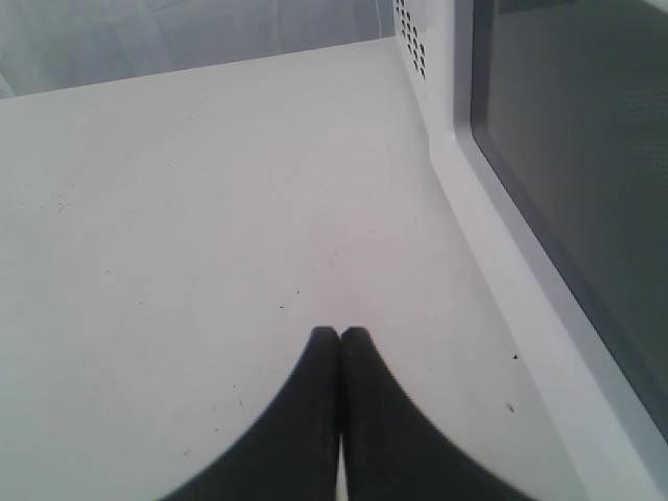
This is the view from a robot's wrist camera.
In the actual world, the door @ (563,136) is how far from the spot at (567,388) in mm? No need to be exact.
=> 110
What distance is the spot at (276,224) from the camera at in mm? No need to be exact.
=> 399
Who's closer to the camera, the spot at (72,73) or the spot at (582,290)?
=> spot at (582,290)
